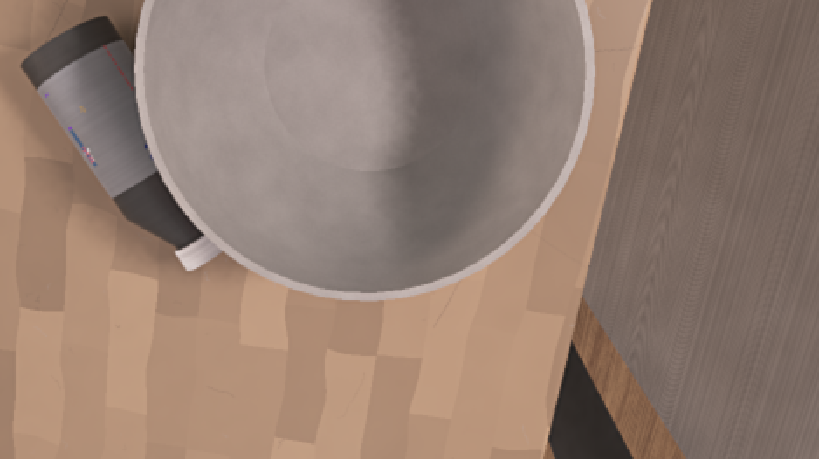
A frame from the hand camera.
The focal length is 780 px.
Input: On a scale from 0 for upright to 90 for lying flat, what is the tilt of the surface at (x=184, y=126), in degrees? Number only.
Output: 12
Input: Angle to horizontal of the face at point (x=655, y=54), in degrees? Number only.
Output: 90
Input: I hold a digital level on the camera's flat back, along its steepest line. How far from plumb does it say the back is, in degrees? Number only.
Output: 74
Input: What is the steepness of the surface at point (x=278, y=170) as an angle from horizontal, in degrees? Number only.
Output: 57
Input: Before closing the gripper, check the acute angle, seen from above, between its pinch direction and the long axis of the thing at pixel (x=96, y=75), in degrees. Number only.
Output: 61
